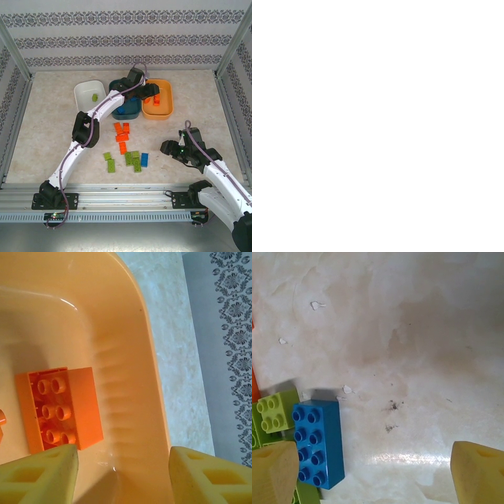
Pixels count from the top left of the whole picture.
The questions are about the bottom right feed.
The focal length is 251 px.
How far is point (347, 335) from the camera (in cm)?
18.8
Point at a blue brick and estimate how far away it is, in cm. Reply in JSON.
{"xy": [317, 442], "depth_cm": 18.1}
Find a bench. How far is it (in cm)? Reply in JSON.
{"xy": [456, 299], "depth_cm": 14.5}
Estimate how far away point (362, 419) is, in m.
0.187
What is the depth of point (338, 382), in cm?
19.7
